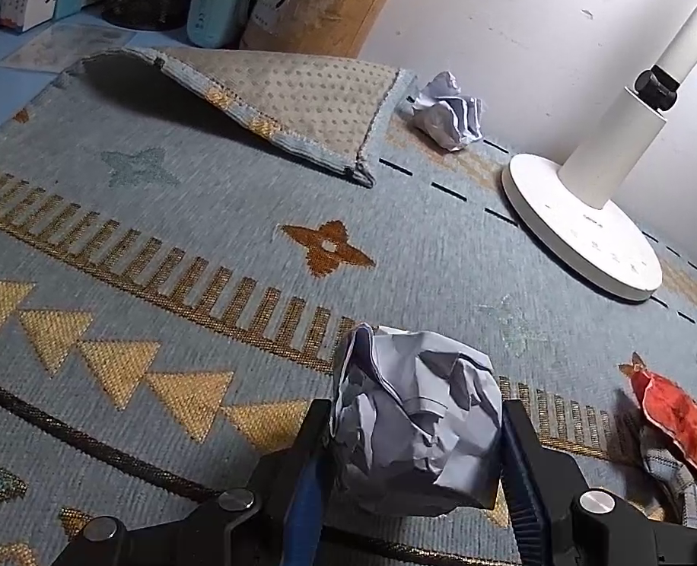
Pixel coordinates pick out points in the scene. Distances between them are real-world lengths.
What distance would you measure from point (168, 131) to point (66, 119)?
6.0 centimetres

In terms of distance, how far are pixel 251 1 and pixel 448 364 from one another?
1.100ft

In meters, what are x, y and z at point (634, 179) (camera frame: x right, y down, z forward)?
(0.287, -0.109, 0.405)

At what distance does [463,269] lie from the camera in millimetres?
243

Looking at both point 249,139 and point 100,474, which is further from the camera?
point 249,139

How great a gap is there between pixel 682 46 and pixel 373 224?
0.281 meters

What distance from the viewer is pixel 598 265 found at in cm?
28.0

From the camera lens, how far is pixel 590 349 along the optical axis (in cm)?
23.7

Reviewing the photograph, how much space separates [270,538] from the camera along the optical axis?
72mm

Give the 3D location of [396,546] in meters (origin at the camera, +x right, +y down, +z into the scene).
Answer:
(0.013, 0.081, 0.127)

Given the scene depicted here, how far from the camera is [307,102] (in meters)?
0.275

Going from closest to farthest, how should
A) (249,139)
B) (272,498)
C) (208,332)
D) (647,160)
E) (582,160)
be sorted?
(272,498) < (208,332) < (249,139) < (582,160) < (647,160)

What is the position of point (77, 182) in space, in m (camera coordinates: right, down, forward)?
(-0.123, -0.045, 0.183)

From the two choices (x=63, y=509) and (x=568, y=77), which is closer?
(x=63, y=509)

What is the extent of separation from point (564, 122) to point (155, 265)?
1.239 ft

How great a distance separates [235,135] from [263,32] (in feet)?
0.372

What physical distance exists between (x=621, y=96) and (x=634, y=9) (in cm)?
9.9

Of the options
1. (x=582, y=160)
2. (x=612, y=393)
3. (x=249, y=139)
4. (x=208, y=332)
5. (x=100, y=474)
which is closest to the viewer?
(x=100, y=474)

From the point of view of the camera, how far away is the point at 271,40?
308 mm

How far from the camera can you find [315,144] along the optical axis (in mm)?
259

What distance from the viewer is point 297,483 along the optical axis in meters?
0.085

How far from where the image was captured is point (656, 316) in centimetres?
30.3

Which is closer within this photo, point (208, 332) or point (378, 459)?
point (378, 459)
